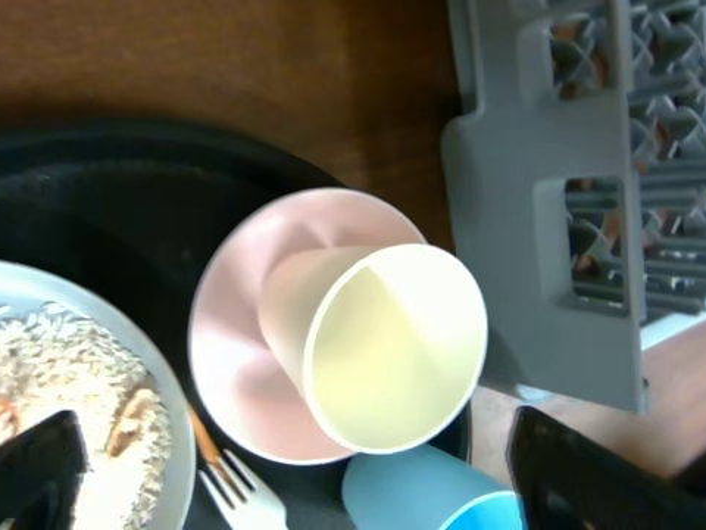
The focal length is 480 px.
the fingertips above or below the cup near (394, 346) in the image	below
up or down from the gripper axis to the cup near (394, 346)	down
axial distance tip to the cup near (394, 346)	4in
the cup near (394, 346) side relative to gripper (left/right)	right
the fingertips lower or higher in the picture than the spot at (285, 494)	higher
